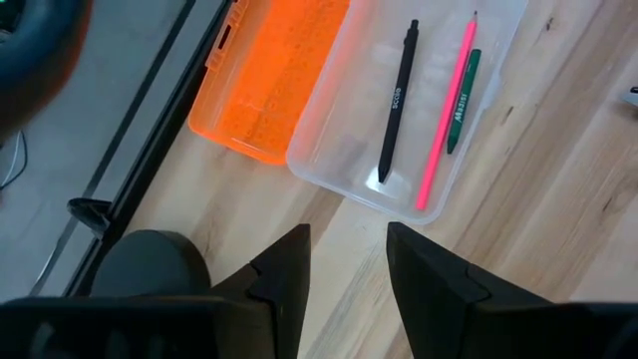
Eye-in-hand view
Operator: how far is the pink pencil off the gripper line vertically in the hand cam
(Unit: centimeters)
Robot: up: 1.8 cm
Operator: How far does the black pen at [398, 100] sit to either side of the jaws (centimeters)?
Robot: right: 5.4 cm
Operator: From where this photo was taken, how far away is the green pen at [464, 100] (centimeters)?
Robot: approx. 25.5 cm
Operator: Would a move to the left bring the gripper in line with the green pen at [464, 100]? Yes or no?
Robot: no
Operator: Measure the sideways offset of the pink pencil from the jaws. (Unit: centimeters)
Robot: right: 9.0 cm
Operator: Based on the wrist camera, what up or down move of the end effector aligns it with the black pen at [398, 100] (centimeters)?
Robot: up: 2.8 cm
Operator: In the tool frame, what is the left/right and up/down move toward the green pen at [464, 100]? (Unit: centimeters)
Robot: right: 10.3 cm, up: 3.0 cm
